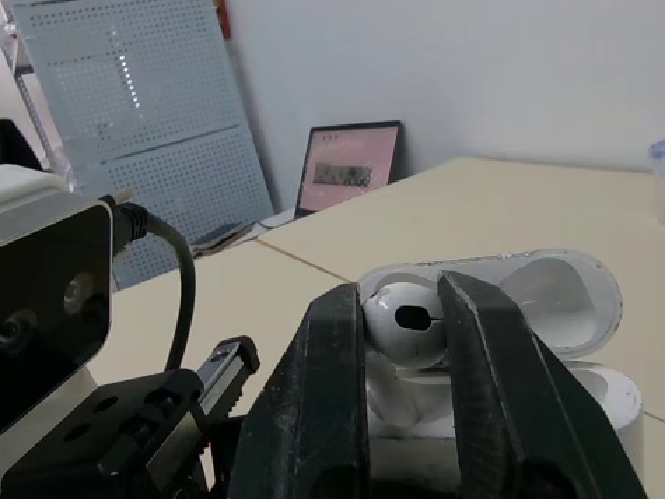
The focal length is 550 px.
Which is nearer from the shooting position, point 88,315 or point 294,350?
point 294,350

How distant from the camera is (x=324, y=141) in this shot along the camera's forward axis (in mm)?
1186

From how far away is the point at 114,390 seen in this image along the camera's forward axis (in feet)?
0.45

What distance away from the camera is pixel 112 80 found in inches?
51.18

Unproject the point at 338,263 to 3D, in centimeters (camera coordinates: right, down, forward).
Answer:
(0.6, 1.5, 58.9)

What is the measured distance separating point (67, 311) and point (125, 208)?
0.128 ft

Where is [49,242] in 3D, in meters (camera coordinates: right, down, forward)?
(-0.055, -0.001, 0.108)

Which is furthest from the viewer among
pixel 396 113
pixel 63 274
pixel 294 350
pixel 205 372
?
pixel 396 113

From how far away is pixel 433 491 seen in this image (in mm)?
95

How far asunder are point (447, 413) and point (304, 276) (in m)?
0.48

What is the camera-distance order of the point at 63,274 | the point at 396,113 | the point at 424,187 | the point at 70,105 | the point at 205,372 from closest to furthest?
the point at 63,274
the point at 205,372
the point at 424,187
the point at 396,113
the point at 70,105

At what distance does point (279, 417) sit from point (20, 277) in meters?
0.06

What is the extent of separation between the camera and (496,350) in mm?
70

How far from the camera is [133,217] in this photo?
0.503 feet

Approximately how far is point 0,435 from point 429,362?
0.285ft

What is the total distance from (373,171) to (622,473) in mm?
995

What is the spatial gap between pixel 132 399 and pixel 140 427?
0.037 ft

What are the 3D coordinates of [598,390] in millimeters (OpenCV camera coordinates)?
(45, 24, 90)

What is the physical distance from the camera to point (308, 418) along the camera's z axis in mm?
63

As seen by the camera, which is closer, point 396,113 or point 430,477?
point 430,477

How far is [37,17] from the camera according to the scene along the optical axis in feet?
3.95

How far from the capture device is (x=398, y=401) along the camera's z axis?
9.4 cm

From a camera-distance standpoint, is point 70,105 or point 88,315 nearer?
point 88,315
